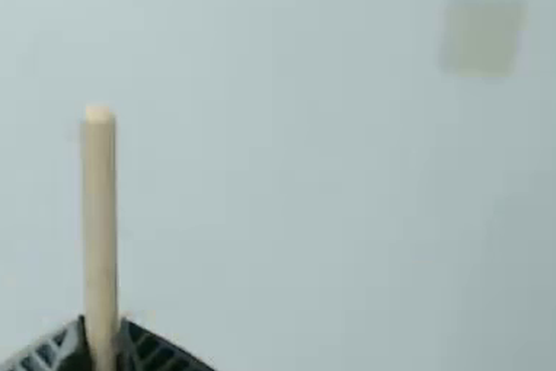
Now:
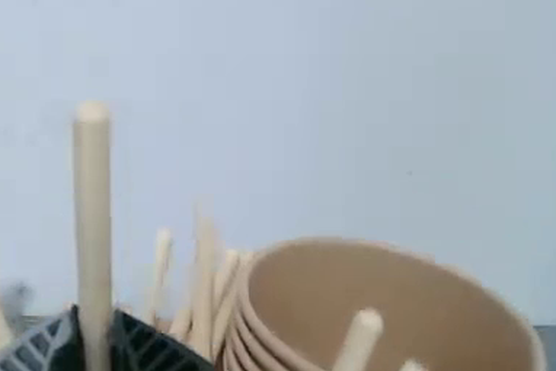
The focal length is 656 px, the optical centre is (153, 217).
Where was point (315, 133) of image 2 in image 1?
[469, 284]
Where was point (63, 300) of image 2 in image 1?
out of view
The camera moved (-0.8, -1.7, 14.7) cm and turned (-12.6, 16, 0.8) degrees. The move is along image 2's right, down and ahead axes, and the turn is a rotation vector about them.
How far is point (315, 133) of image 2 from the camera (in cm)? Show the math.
Same point in image 1: (469, 284)
Lens distortion: small
Without the rotation = (469, 284) rotated by (12.6, -16, -0.8) degrees = (265, 136)
Parallax in x = 265 - 315 = -50 px
Pixels from centre = 265 - 153 = 112 px
Depth = (focal length × move right - pixels from centre × move ahead) / parallax = (656 × (-0.8) - 112 × 14.7) / (-50) = (-524.8 - 1646.4) / (-50) = -2171.2 / (-50) = 43.4 cm
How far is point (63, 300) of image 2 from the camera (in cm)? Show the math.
Same point in image 1: out of view, so can't triangulate
Depth ≈ 45.4 cm
